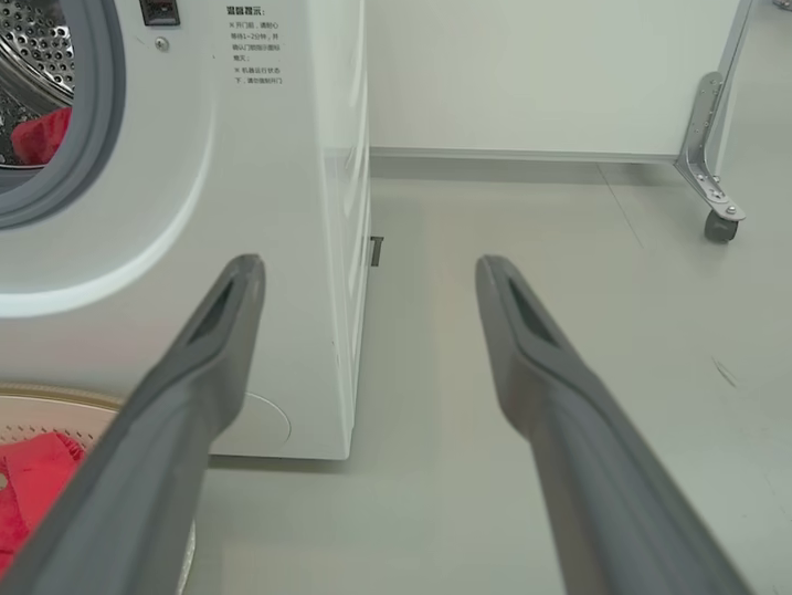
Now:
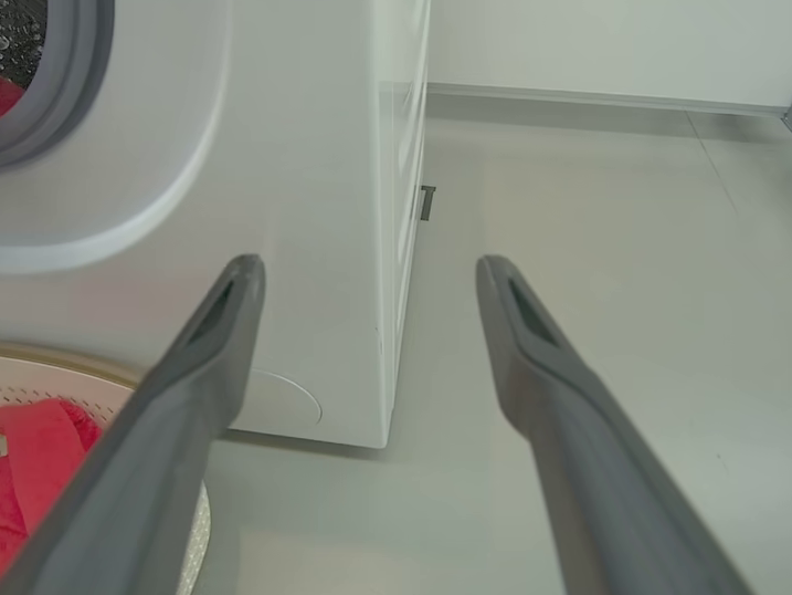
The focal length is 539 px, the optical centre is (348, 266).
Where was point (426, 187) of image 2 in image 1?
[375, 237]
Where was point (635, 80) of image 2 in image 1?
[547, 138]
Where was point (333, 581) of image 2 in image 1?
[308, 580]
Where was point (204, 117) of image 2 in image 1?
[192, 179]
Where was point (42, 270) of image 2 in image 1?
[47, 312]
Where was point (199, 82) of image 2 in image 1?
[188, 153]
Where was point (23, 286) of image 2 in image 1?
[28, 329]
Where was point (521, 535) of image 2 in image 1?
[471, 526]
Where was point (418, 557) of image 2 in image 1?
[382, 553]
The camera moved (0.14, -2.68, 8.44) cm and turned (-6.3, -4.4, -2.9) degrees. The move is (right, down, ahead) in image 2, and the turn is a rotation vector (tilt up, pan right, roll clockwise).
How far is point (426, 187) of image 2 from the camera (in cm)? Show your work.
Match in image 1: (375, 237)
Lens distortion: small
Without the rotation = (375, 237) rotated by (6.3, 4.4, 2.9) degrees = (420, 179)
Parallax in y = 179 - 187 = -8 px, too small to triangulate
Depth by eye ≈ 84.1 cm
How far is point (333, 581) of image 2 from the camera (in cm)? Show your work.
Match in image 1: (308, 580)
Lens distortion: small
Without the rotation = (308, 580) rotated by (6.3, 4.4, 2.9) degrees = (337, 503)
Parallax in y = 503 - 581 = -78 px
Pixels from centre = 503 - 266 = 237 px
Depth = (focal length * move down - pixels from centre * move ahead) / parallax = (539 * (-2.68) - 237 * 8.44) / (-78) = (-1444.52 - 2000.28) / (-78) = -3444.8 / (-78) = 44.2 cm
